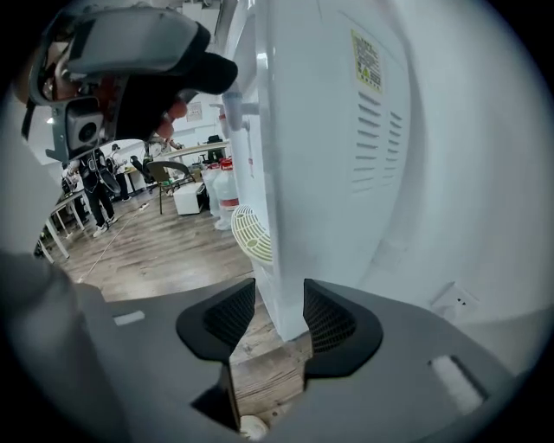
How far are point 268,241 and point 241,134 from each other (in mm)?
230

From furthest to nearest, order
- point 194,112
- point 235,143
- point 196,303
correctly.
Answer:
point 194,112
point 235,143
point 196,303

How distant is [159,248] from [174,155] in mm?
1317

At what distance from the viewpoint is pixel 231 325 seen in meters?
0.066

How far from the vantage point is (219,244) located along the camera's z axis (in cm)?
85.2

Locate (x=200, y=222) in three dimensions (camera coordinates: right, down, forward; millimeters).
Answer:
(-744, 55, 1117)

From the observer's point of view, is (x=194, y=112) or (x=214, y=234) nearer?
(x=214, y=234)

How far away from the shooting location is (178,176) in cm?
136.8

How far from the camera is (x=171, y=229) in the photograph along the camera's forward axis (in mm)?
1021

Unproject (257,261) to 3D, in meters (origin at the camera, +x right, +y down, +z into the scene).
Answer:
(-0.032, 0.067, 0.186)

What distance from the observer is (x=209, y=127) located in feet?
9.970

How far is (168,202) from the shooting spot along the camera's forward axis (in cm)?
164.1

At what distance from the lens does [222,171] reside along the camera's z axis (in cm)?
91.6

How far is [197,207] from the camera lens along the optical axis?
4.033 feet

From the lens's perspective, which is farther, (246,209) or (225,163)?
(225,163)

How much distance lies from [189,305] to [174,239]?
1186mm

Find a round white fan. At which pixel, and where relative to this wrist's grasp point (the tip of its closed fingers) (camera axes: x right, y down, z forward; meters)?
(252, 233), offset (-0.043, -0.023, 0.131)

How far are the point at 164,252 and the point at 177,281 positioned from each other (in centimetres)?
35.1

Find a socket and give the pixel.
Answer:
[456, 299]
